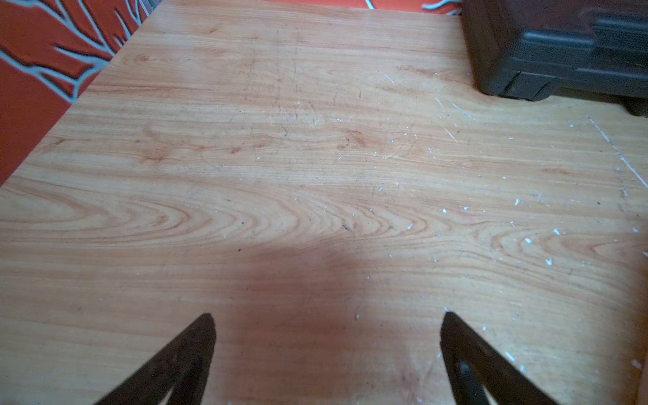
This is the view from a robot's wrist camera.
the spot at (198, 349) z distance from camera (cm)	8.4
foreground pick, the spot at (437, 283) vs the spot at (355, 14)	spot at (437, 283)
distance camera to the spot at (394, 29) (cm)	31.5
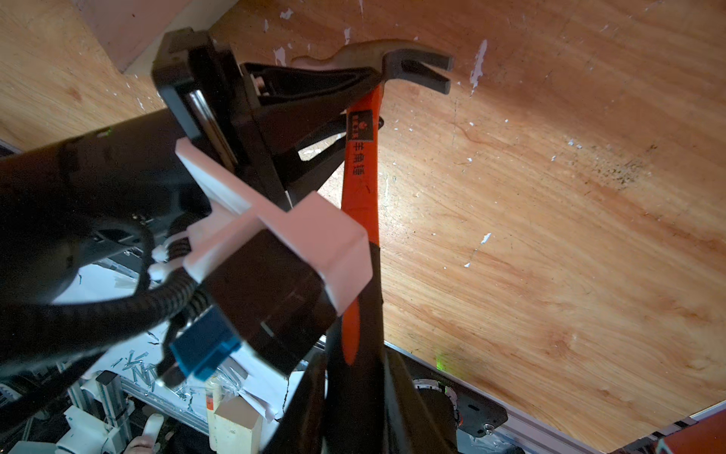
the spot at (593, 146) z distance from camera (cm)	19.6
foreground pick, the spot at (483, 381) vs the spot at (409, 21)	spot at (409, 21)
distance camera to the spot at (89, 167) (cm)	10.9
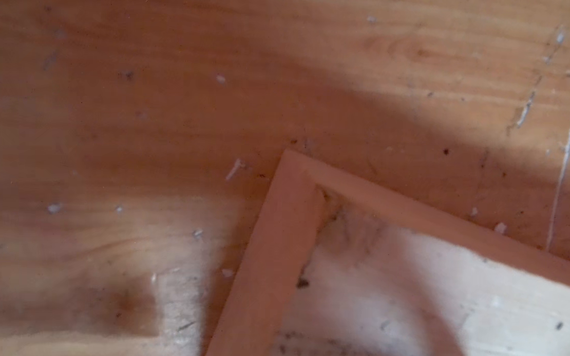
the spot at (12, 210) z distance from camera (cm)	7.7
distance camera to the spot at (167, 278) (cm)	9.0
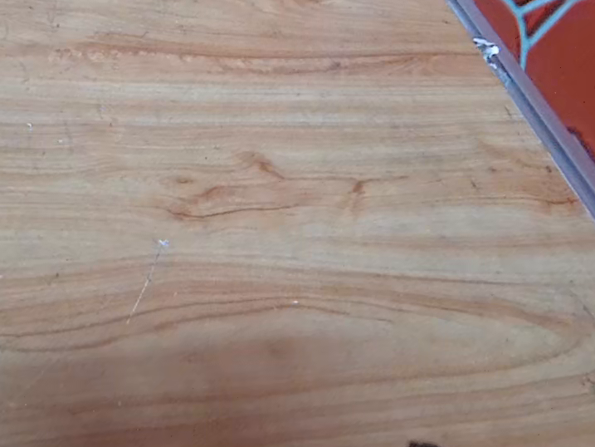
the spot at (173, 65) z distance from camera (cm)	25.6
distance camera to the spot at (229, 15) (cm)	28.9
